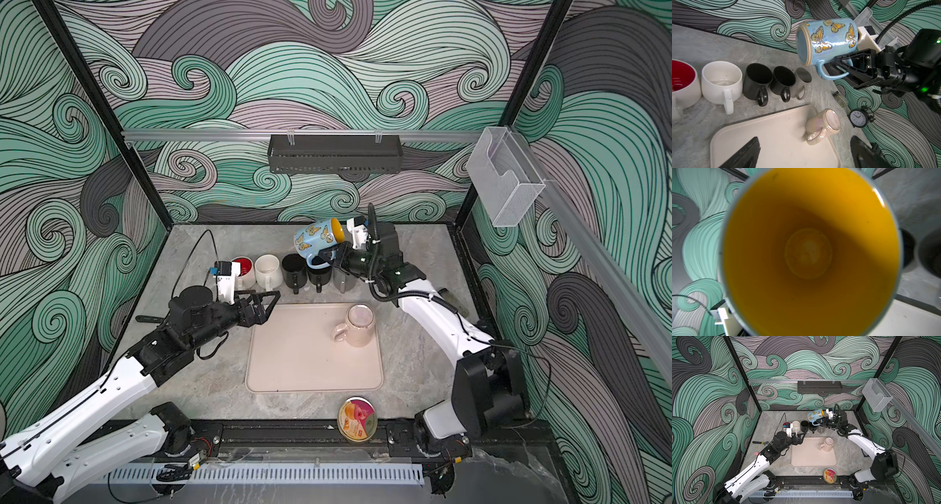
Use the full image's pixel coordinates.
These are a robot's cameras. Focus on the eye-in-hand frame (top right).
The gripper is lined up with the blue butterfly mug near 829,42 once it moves 5.0 cm right and 7.8 cm up.
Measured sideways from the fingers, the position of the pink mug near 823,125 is 6.7 cm right.
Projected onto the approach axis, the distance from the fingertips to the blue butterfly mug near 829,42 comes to 13.4 cm.
